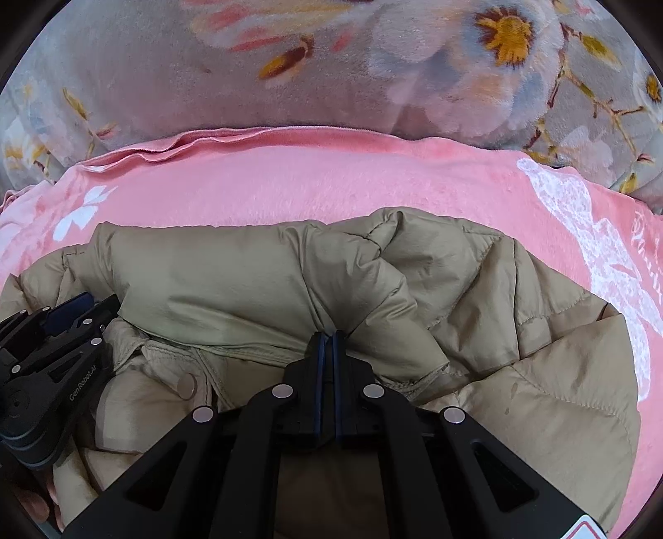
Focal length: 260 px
Q: How far away does the surface at (314,464) sit from the point where this was shot (inches)? No need to be exact. Digits only.
A: 3
Q: Depth of the jacket @ (539,332) from the viewer (inches)? No need to be exact. Digits only.
A: 3
Q: Measure how far the blanket @ (332,178) and the jacket @ (539,332) are from each other. [inches] No need to be exact. Digits only.
A: 7
